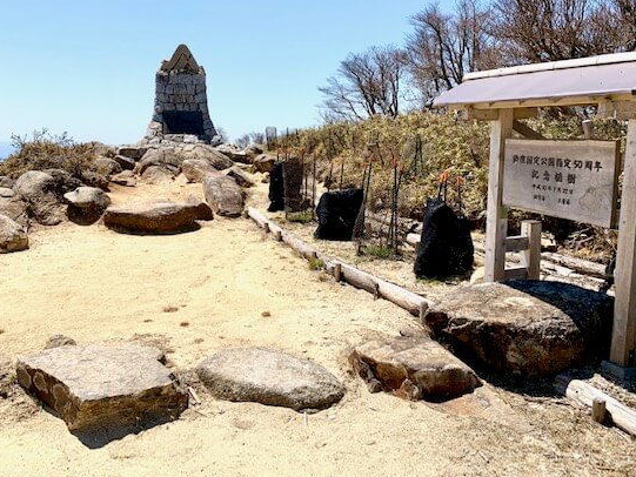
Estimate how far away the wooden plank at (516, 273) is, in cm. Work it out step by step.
Opposite edges: (503, 273), (527, 272)
Physical size ≈ 22.3 cm
Size in pixels = sqrt((527 - 503)^2 + (273 - 272)^2) = 24 px
Focal length ≈ 520 px
Distance from the camera = focal length * physical size / size in pixels = 520 * 22.3 / 24 = 483.2 cm
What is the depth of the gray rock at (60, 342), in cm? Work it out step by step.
Opposite edges: (43, 348), (76, 344)
Physical size ≈ 27.6 cm
Size in pixels = sqrt((76 - 43)^2 + (348 - 344)^2) = 33 px
Distance from the camera = focal length * physical size / size in pixels = 520 * 27.6 / 33 = 434.9 cm
